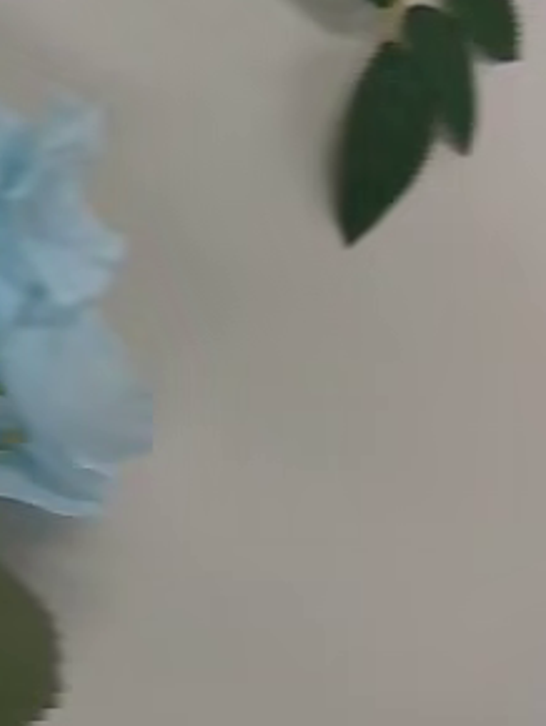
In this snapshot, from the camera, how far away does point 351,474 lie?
36.3 cm

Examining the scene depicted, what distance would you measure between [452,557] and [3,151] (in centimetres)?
24.2

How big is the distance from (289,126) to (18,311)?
17.3cm

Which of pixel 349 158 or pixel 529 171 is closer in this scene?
pixel 349 158

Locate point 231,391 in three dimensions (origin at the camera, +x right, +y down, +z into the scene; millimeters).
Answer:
(-14, 10, 343)

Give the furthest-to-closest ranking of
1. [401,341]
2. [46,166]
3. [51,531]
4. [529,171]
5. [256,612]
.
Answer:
[529,171]
[401,341]
[256,612]
[51,531]
[46,166]

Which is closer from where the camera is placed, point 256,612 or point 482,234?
point 256,612

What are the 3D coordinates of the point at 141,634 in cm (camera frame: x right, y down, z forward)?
(-4.3, 8.9, 32.2)

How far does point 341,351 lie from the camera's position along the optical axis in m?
0.365

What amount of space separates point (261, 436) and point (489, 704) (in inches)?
5.67

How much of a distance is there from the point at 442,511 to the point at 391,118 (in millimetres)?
151

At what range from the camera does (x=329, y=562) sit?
0.356 m

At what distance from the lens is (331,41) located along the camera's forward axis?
14.67 inches

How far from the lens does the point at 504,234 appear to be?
0.404 metres

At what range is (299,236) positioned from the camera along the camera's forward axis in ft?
1.182

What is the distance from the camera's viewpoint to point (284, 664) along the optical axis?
1.129 feet

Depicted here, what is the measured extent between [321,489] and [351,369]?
0.151 ft

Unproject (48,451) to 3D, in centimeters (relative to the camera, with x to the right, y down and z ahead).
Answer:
(-5.3, 2.1, 23.3)

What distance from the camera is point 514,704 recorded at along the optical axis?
0.389 m

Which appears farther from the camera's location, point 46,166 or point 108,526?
point 108,526

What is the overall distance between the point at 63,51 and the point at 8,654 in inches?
7.64

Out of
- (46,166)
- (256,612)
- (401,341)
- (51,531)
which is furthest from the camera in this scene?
(401,341)

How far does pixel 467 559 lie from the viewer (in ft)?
1.258
